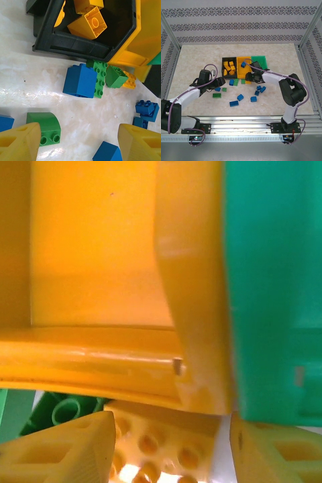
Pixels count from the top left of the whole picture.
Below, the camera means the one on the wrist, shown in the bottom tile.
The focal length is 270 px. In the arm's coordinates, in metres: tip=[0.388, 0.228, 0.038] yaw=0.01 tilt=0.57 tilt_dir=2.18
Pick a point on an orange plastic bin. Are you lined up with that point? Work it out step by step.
Orange plastic bin: at (97, 261)
Going straight down, the gripper lands at: (179, 417)
Gap right in the image ≈ -0.044 m
Gap up in the image ≈ 0.065 m
Image right, in the arm's axes = (cos(yaw), sin(yaw)) = (cos(0.01), sin(0.01)) = (1.000, 0.010)
Image up, in the arm's axes = (-sin(yaw), cos(yaw)) = (-0.010, 1.000)
Move = gap right × image right + gap up × image up = -0.044 × (1.000, 0.010) + 0.065 × (-0.010, 1.000) = (-0.045, 0.065) m
Goal = tip + move = (0.388, 0.228) + (-0.045, 0.065) = (0.343, 0.293) m
Distance to move = √((-0.045)² + 0.065²) = 0.079 m
Lined up (within 0.02 m)? 0.079 ≥ 0.02, so no
